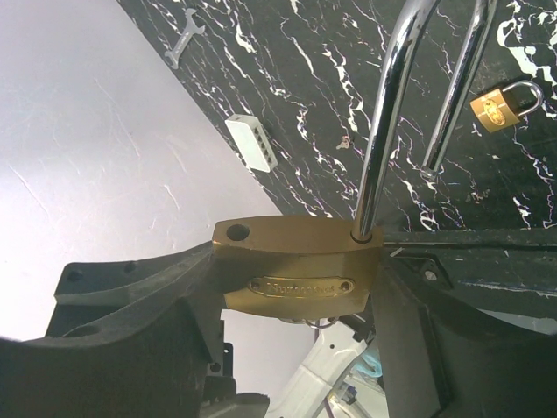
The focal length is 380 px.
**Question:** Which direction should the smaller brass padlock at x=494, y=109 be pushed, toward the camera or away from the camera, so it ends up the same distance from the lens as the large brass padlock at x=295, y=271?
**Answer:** toward the camera

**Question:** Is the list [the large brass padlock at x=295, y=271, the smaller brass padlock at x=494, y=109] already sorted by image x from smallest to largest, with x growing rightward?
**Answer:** yes

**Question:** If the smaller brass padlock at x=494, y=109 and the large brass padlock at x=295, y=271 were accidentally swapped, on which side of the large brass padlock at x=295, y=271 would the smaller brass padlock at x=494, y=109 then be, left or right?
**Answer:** left

